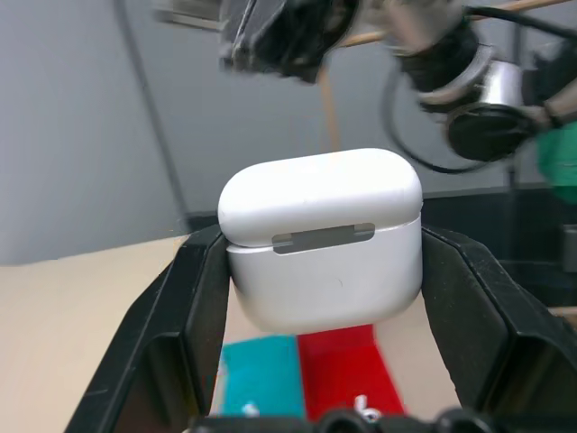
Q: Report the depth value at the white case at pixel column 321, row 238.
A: 8.4cm
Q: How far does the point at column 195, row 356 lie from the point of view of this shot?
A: 6.3cm
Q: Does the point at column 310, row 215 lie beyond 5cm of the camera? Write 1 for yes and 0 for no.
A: 1
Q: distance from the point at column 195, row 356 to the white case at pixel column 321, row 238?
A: 3.8cm
